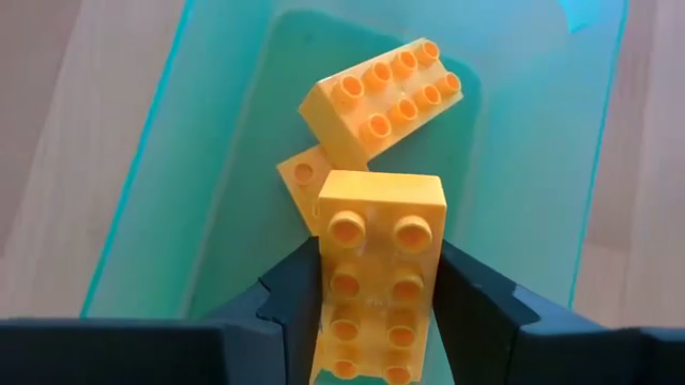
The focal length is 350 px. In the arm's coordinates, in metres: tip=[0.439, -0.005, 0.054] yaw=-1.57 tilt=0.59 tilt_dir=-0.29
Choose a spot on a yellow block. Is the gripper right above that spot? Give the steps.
Yellow block: pixel (380, 273)
Going straight down, the gripper lands at: (377, 256)
Gap right in the picture: about -0.005 m
Gap up in the picture: about -0.006 m
Picture right, in the arm's axes = (cos(yaw), sin(yaw)) = (cos(-1.57), sin(-1.57)) = (0.001, -1.000)
Picture up, in the arm's axes = (-sin(yaw), cos(yaw)) = (1.000, 0.001)
Move = gap right * picture right + gap up * picture up = -0.005 * (0.001, -1.000) + (-0.006) * (1.000, 0.001) = (-0.006, 0.005) m
Target = tip + move = (0.439, -0.005) + (-0.006, 0.005) = (0.433, 0.000) m
Distance to move = sqrt((-0.006)^2 + 0.005^2) = 0.008 m
Lined up (within 0.02 m)? 0.008 < 0.02, so yes
